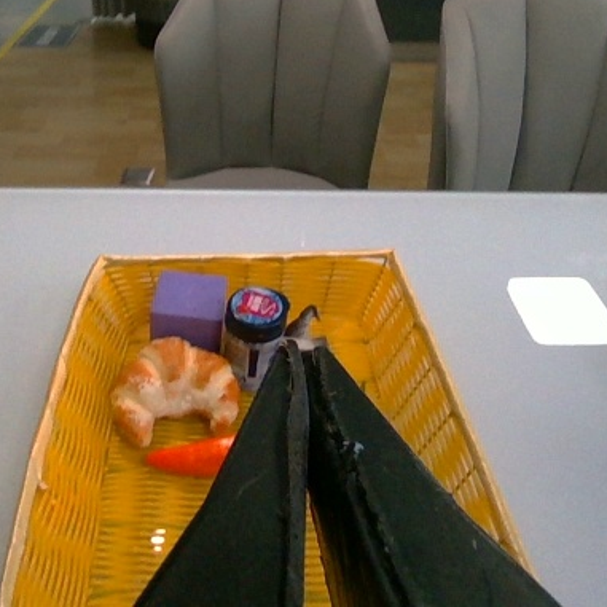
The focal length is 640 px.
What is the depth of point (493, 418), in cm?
51.0
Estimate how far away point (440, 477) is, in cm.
42.2
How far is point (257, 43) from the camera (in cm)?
121.6
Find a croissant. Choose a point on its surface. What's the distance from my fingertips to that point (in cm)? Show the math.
Where the fingertips would meet: pixel (296, 367), depth ≈ 10.2 cm
Croissant: pixel (176, 379), depth ≈ 47.1 cm
Forward = object depth - fingertip depth = 47.1 - 10.2 = 36.9 cm
Right of the fingertips ≈ -5.7 cm
Down from the fingertips ≈ 8.7 cm
Total distance = √(forward² + right² + down²) = √(36.9² + (-5.7)² + 8.7²) = 38.3 cm
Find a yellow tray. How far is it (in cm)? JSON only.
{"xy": [99, 518], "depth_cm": 41.7}
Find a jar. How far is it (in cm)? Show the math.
Location: (258, 311)
Edges: (239, 383), (263, 287)
Apparent span = √((263 - 239)² + (383 - 287)²) = 99 px
Actual span ≈ 7.9 cm
Depth = focal length × actual span / apparent span = 640 × 7.9 / 99 = 51.1 cm
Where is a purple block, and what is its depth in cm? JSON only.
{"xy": [187, 308], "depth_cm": 50.7}
